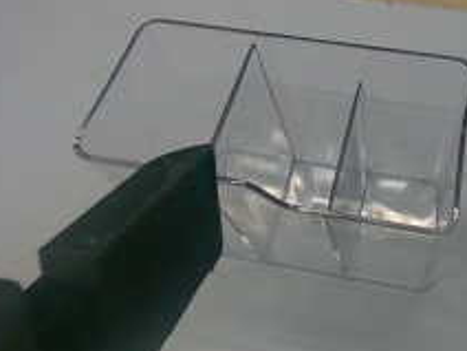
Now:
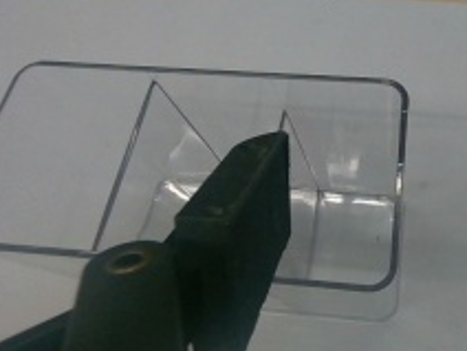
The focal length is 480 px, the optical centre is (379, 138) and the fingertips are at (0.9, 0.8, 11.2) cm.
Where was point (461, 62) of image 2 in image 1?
out of view
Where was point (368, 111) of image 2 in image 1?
[436, 91]
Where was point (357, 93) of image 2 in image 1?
[432, 72]
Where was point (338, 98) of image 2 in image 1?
[412, 75]
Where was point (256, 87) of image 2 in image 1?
[340, 58]
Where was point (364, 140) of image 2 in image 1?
[424, 121]
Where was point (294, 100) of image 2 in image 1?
[369, 76]
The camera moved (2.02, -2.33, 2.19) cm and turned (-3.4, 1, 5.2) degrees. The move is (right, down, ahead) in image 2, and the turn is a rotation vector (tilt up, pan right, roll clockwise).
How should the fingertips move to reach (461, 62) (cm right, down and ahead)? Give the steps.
Same point in image 1: out of view, so can't triangulate
Depth by eye ~ 27.6 cm
Right of the camera = (x - centre x) * depth / focal length = (461 - 379) * 27.6 / 480 = 4.7 cm
Down from the camera = (y - centre y) * depth / focal length = (62 - 138) * 27.6 / 480 = -4.4 cm
From the fingertips = (right, down, depth) - fingertips = (4.7, -4.4, 27.6) - (0.9, 0.8, 11.2) = (3.8, -5.2, 16.4) cm
Is that point where the fingertips would close? no
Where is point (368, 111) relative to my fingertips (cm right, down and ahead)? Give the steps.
Same point in image 1: (436, 91)
Lens distortion: small
Corrected for the turn = (436, 91) rotated by (3.4, -1, -5.2) degrees = (422, 58)
Disparity in x = 422 - 368 = 54 px
Pixels from centre = 422 - 379 = 43 px
Depth = (focal length * move right - pixels from centre * move ahead) / disparity = (480 * 2.02 - 43 * 2.19) / 54 = (969.6 - 94.17) / 54 = 875.43 / 54 = 16.2 cm
Right of the camera = (x - centre x) * depth / focal length = (368 - 379) * 16.2 / 480 = -0.4 cm
Down from the camera = (y - centre y) * depth / focal length = (111 - 138) * 16.2 / 480 = -0.9 cm
From the fingertips = (right, down, depth) - fingertips = (-0.4, -0.9, 16.2) - (0.9, 0.8, 11.2) = (-1.3, -1.7, 5.0) cm
Is that point where the fingertips would close? no
